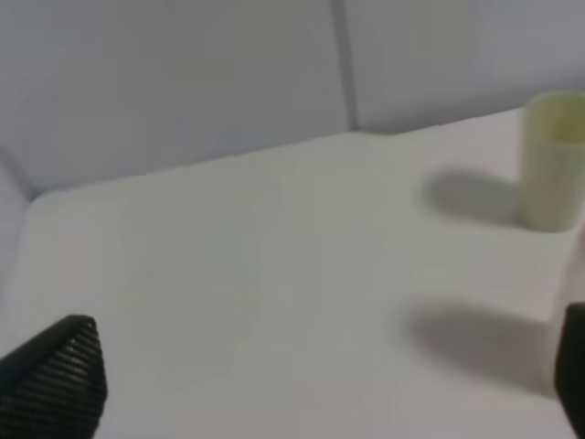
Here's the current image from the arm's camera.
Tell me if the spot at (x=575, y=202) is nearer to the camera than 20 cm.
nope
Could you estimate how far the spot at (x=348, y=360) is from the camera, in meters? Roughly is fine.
Close to 0.40 m.
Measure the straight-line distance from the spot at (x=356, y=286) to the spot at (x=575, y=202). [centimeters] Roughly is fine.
Straight line: 18 cm.
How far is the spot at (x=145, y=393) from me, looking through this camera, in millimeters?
It's about 410 mm away.
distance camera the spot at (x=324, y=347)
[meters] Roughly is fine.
Its depth is about 0.42 m.
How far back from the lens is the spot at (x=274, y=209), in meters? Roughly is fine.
Somewhere near 0.55 m.
